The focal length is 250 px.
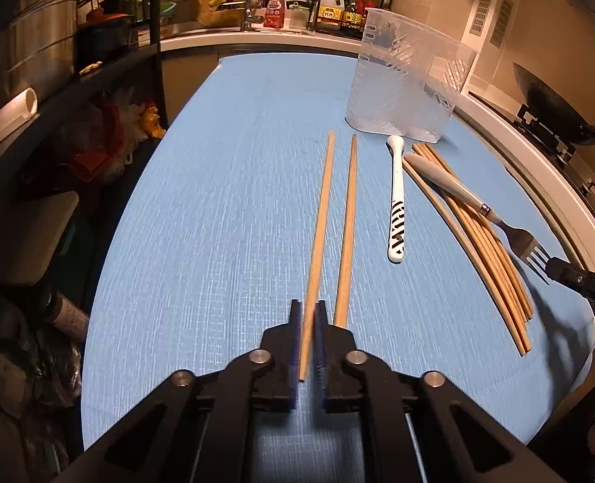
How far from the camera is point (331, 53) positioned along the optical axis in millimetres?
713

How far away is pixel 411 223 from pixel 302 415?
0.16 metres

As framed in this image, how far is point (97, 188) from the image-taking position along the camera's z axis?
49.9 cm

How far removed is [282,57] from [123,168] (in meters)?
0.57

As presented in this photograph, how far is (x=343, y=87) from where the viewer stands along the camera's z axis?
1.282 ft

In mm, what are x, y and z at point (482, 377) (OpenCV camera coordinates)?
(114, 85, 108)

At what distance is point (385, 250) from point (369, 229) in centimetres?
2.0

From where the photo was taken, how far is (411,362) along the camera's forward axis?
116 millimetres

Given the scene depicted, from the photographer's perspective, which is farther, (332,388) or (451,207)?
(451,207)

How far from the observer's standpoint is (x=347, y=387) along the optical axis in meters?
0.07

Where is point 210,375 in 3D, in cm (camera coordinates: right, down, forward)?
(-3.0, 4.5, 7.3)

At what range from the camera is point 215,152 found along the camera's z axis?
215 mm

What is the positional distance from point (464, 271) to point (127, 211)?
26.0 centimetres

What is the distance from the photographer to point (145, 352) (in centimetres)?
10.3

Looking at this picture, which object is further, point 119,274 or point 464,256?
point 464,256

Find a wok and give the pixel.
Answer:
(554, 113)

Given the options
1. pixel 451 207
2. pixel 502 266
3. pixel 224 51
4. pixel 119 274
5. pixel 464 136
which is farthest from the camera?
pixel 224 51

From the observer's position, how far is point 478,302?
0.14 m

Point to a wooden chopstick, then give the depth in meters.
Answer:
(320, 215), 0.178 meters
